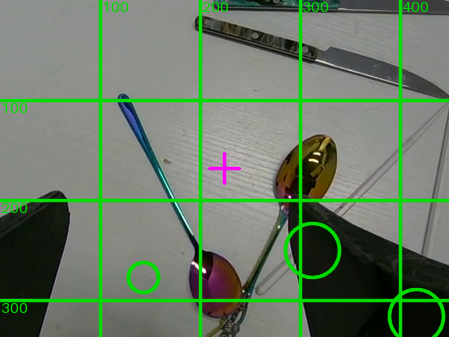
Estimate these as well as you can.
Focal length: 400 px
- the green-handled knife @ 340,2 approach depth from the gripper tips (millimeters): 262
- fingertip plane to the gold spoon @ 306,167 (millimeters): 110
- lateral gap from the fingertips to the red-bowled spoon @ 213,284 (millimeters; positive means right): 23
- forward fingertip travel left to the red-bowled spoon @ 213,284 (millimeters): 36
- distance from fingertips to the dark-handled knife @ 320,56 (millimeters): 264
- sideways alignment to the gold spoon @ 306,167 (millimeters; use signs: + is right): 96
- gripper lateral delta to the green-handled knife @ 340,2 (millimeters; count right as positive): 142
